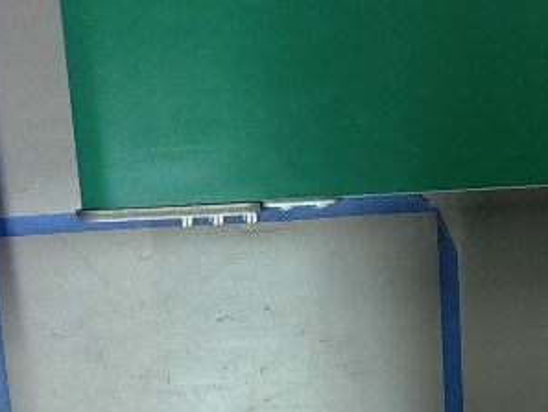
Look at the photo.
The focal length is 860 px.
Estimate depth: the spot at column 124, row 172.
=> About 0.385 metres from the camera.
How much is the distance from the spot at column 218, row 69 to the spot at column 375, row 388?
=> Just about 0.187 metres.
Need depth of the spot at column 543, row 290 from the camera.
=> It's 0.434 metres away.
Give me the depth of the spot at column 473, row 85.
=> Close to 0.364 metres.
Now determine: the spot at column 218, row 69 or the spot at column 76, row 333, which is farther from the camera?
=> The spot at column 76, row 333 is the more distant one.
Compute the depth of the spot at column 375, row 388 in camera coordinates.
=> Its depth is about 0.449 metres.
